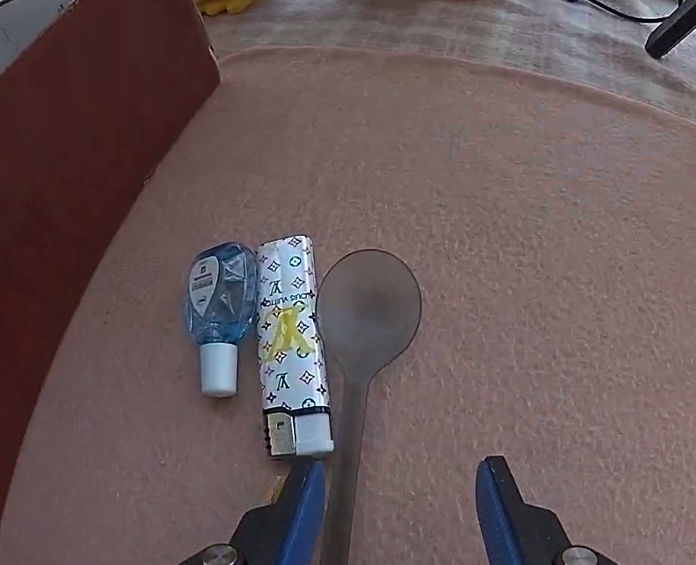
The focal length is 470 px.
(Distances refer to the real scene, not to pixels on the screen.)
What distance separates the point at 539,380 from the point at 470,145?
110 mm

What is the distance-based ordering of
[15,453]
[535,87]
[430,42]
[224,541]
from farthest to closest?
[430,42], [535,87], [15,453], [224,541]

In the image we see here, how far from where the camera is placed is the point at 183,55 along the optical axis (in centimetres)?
21.8

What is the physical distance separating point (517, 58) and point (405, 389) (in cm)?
19.7

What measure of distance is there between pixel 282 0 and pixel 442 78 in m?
0.163

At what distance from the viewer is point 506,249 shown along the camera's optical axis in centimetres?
17.2

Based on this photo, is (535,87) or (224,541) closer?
(224,541)

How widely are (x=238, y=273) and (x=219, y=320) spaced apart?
1.8 centimetres

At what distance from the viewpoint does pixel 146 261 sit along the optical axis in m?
0.199

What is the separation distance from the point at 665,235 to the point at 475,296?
0.299 ft

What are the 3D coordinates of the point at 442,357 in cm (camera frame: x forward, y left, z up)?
(15.7, -3.2, -2.6)

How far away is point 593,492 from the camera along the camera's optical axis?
125mm

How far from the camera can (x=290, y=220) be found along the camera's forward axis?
195 mm

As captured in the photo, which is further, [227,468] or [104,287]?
[104,287]

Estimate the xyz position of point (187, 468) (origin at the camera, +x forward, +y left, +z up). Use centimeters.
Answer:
(15.2, 5.9, -6.5)

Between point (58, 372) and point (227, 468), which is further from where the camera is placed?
point (58, 372)

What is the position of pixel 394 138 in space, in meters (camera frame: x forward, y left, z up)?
(0.209, -0.020, 0.067)

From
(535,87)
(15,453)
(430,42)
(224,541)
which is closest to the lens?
(224,541)

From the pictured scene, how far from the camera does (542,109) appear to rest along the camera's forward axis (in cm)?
20.7

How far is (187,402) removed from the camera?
164mm

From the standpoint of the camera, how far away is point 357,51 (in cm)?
24.8

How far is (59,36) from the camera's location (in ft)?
0.475

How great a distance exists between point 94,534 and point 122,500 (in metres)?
0.021
